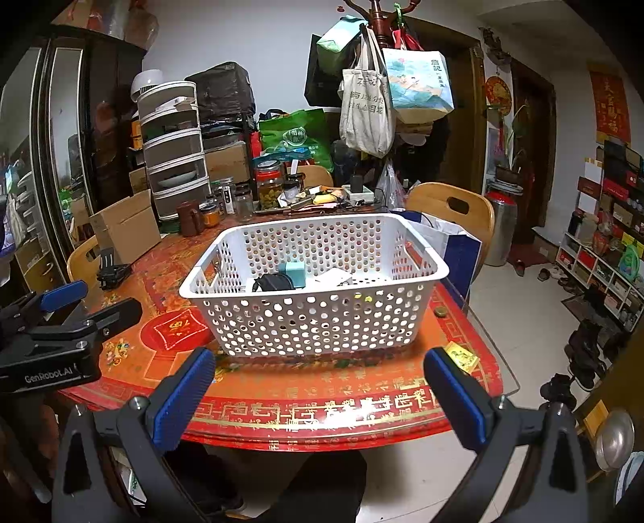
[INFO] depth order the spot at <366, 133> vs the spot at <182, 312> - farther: the spot at <366, 133>
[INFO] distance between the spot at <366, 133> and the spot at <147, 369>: 1075 millimetres
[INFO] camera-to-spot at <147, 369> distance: 305 millimetres
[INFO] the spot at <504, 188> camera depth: 1516 millimetres
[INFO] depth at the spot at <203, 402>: 265 millimetres
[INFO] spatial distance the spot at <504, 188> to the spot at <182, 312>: 2235 millimetres
